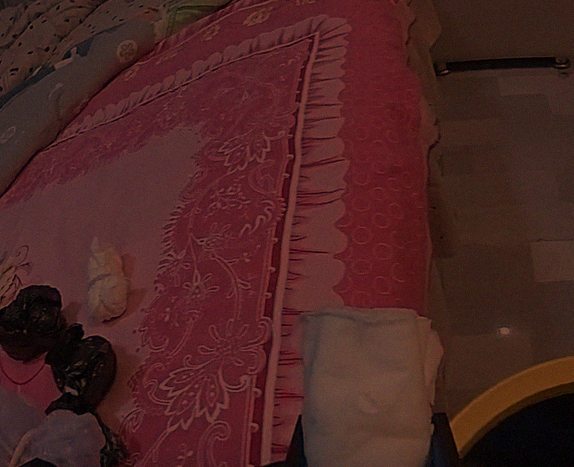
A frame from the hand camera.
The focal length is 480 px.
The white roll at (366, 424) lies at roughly 9.7 cm from the camera.
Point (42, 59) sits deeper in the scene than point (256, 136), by 93.8 cm.
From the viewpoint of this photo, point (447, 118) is 118.1 cm away.
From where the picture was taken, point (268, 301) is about 34.2 cm away.
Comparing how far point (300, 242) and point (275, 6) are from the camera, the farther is point (275, 6).
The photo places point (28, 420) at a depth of 16.5 cm.
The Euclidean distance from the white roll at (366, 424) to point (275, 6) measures 74.2 cm.
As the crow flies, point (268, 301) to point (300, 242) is 5.7 cm.
